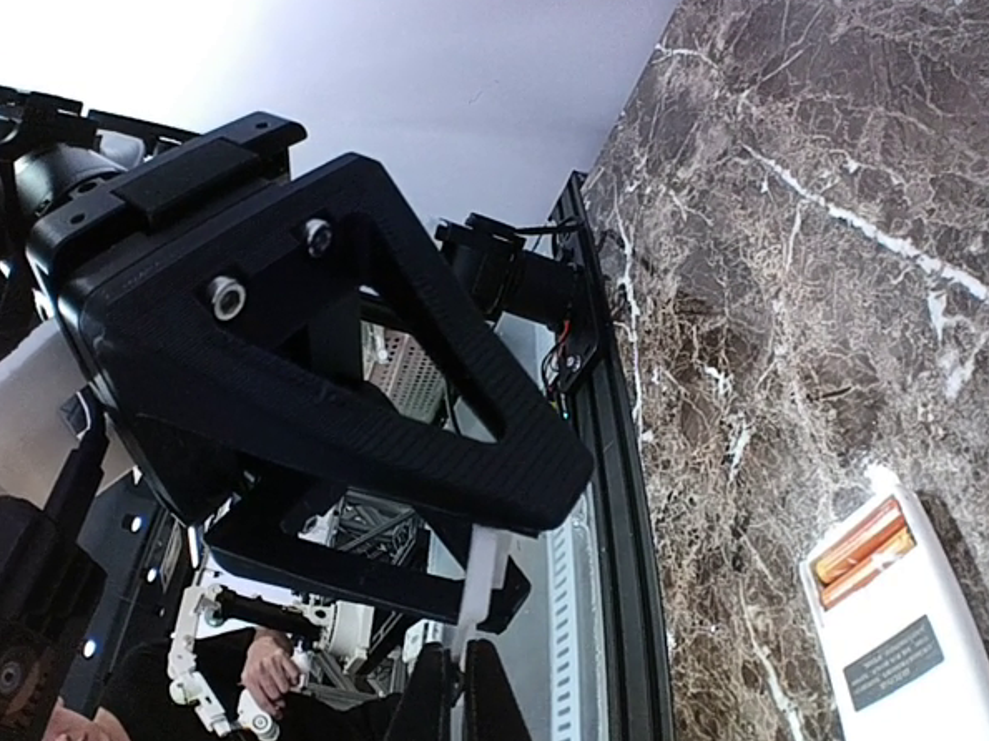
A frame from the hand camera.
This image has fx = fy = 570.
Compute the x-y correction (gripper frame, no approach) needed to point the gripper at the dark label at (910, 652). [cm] Aligning the claw with the dark label at (910, 652) in the gripper's frame takes 13.8 cm to the right and 4.1 cm down.
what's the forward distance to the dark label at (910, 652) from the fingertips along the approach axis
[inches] 0.4 in more.
